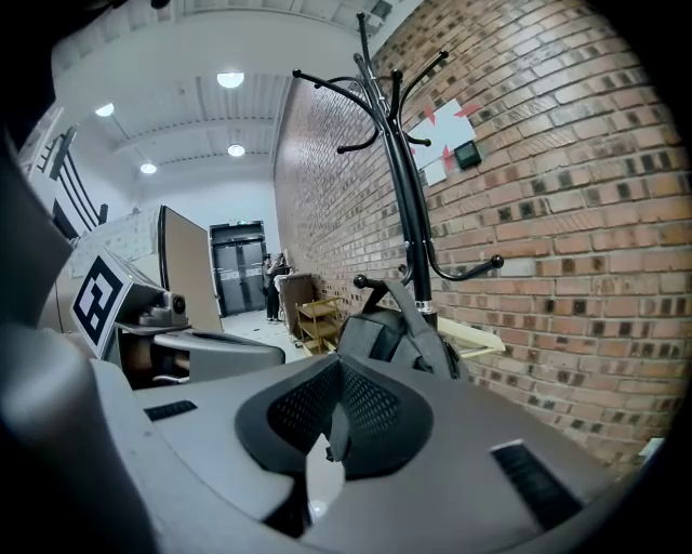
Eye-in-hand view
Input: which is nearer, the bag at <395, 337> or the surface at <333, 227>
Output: It's the bag at <395, 337>.
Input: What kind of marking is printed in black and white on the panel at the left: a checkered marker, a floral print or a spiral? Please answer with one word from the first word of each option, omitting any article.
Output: Checkered
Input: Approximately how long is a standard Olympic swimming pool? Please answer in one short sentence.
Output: A standard Olympic swimming pool is 50 metres long.
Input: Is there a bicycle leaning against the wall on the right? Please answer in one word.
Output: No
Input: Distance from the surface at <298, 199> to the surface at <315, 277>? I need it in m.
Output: Approximately 1.26 meters.
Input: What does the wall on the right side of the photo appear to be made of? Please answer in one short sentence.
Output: The wall appears to be made of brick.
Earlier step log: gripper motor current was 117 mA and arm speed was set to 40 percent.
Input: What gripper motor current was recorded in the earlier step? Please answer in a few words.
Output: 117 mA
